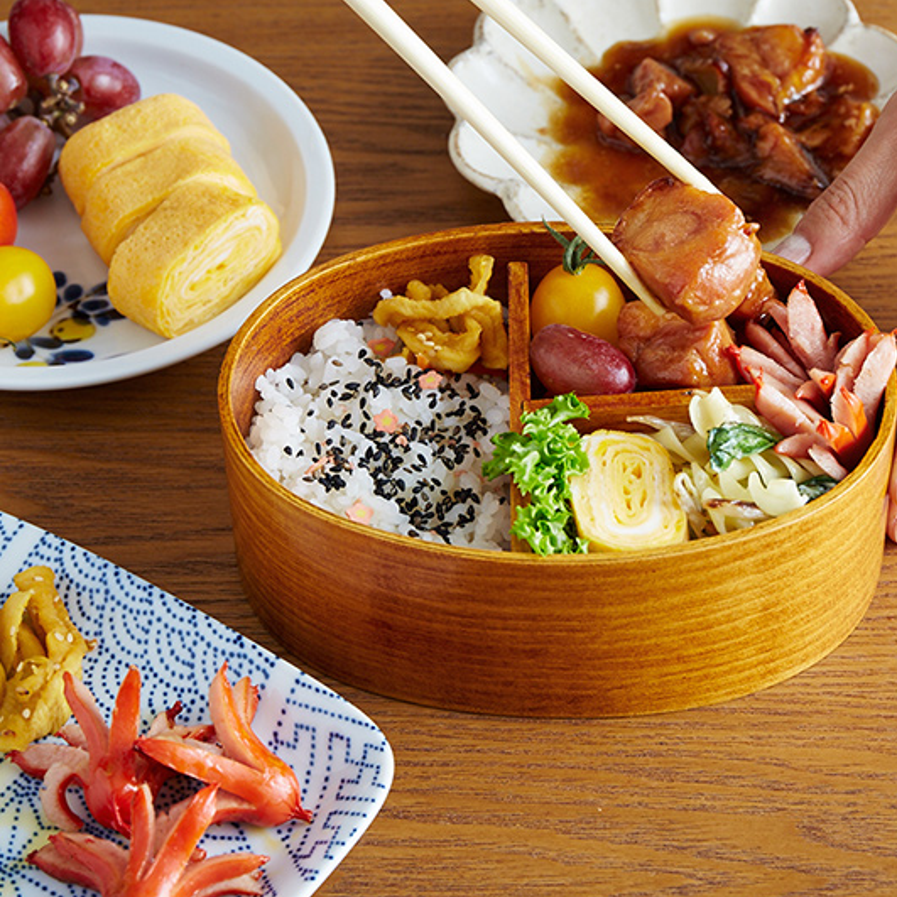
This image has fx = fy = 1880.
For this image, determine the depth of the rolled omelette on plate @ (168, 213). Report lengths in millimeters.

Approximately 531 mm

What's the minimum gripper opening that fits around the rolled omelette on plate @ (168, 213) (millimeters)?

Approximately 47 mm

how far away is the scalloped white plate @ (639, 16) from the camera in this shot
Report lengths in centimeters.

Approximately 64.1 cm

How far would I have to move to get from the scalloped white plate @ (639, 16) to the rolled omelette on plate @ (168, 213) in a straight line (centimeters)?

Approximately 19.2 cm

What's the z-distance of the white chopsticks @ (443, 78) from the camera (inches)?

Approximately 16.8 in

